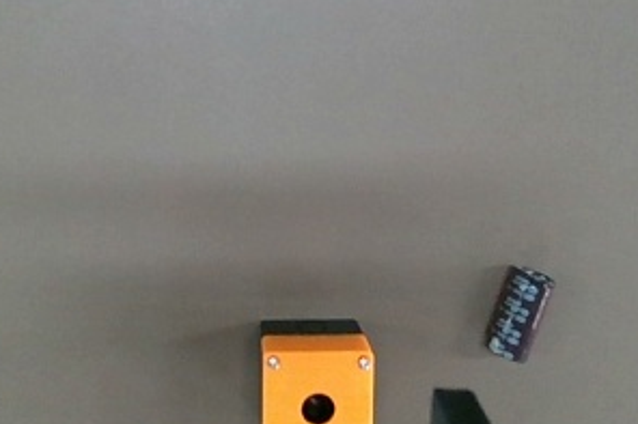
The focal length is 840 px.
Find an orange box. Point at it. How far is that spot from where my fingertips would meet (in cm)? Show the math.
Where the fingertips would meet: at (194, 409), depth: about 16.4 cm
Orange box: at (317, 360), depth: about 53.7 cm
Ahead = object depth - fingertip depth = 53.7 - 16.4 = 37.3 cm
Right of the fingertips: about 5.5 cm
Down from the fingertips: about 10.4 cm
Straight-line distance = sqrt(ahead^2 + right^2 + down^2) = sqrt(37.3^2 + 5.5^2 + 10.4^2) = 39.1 cm
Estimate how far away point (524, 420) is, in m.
0.606
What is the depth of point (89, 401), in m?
0.600
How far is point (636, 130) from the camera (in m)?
0.587
